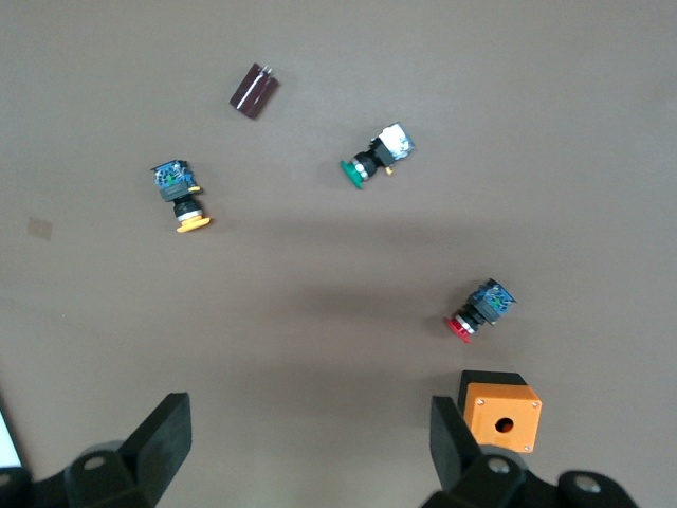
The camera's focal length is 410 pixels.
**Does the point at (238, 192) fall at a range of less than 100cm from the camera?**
yes

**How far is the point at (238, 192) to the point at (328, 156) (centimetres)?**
11.5

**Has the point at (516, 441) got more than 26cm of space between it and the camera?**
yes

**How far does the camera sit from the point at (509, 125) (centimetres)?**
45.6

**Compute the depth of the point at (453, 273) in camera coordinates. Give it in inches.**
19.6

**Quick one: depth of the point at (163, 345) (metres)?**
0.535

